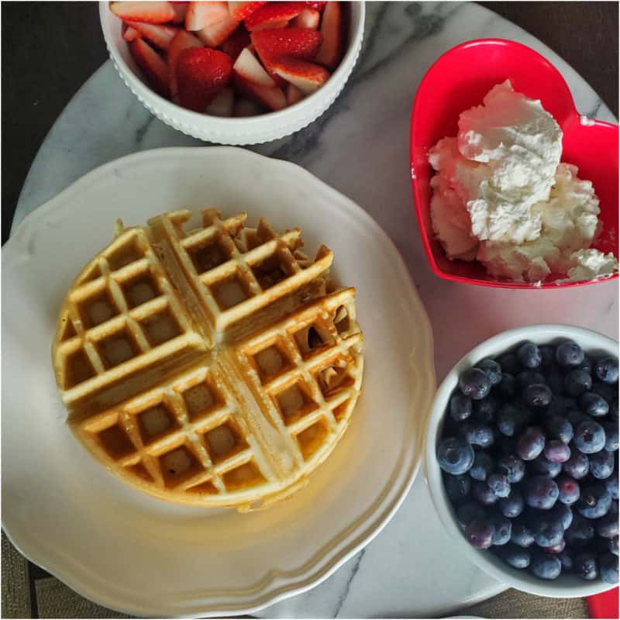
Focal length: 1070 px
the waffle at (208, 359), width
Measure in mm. 158 millimetres wide.
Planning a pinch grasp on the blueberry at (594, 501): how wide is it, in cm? 2 centimetres, roughly.
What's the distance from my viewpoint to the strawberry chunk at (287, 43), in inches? Close to 22 inches.
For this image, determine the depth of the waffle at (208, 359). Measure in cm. Around 55 centimetres.
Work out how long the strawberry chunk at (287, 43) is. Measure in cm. I'd put the strawberry chunk at (287, 43) at 4 centimetres.
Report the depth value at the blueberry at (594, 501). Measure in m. It's roughly 0.52 metres from the lens.
